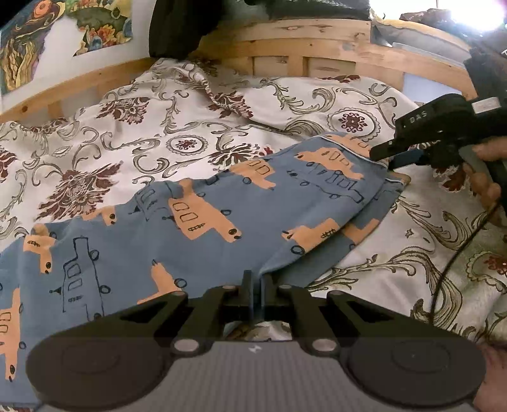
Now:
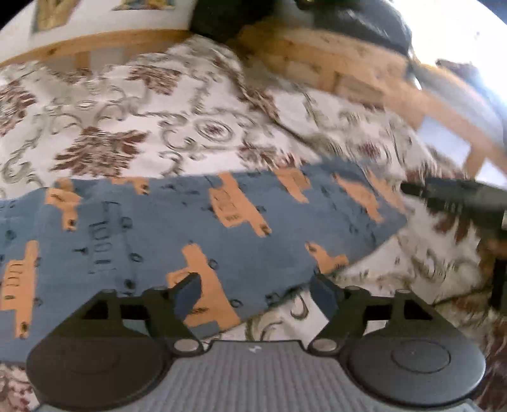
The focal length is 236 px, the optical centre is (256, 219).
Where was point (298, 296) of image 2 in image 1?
hidden
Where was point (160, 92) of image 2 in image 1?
[131, 122]
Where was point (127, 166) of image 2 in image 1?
[102, 200]
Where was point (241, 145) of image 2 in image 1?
[215, 151]
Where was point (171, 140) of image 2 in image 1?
[143, 165]
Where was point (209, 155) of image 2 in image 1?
[181, 170]
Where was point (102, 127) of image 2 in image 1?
[80, 168]
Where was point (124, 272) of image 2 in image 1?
[93, 306]
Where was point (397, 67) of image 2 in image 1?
[361, 32]
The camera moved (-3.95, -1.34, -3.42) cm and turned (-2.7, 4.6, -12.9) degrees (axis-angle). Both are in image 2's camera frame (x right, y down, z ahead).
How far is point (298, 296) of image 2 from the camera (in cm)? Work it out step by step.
Match in image 1: hidden, so can't triangulate
Depth by eye ≈ 19.0 cm
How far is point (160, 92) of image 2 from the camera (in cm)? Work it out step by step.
Match in image 1: (131, 122)
Lens distortion: too large to triangulate
Depth by eye ≈ 44.8 cm
